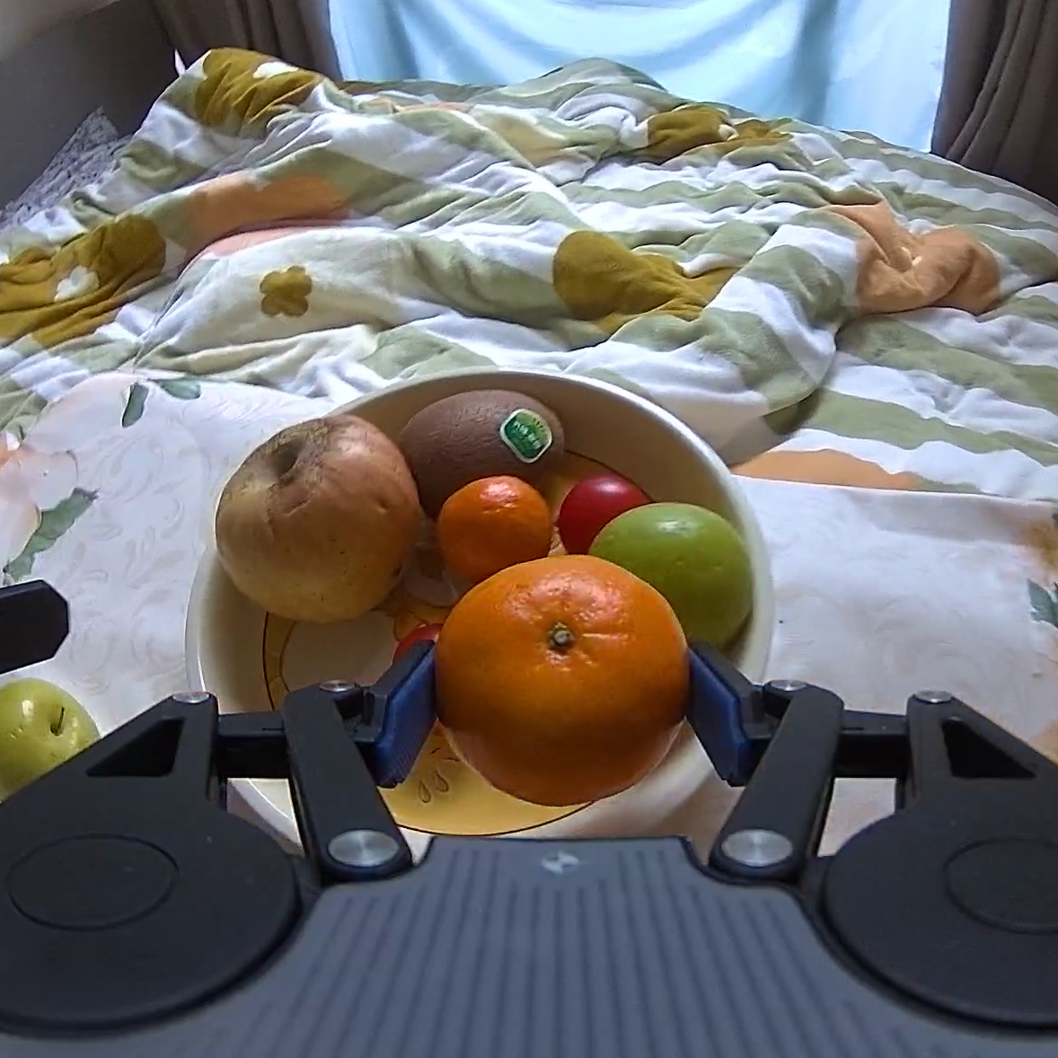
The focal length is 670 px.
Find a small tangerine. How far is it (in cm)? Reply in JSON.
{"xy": [493, 528], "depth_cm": 20.7}
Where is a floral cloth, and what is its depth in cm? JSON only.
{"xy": [954, 573], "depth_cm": 23.6}
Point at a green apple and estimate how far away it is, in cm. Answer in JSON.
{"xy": [680, 564], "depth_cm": 18.7}
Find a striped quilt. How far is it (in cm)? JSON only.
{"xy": [639, 214], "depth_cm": 76.4}
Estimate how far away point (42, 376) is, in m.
0.663
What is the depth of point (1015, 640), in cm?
21.2
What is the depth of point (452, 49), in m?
1.227
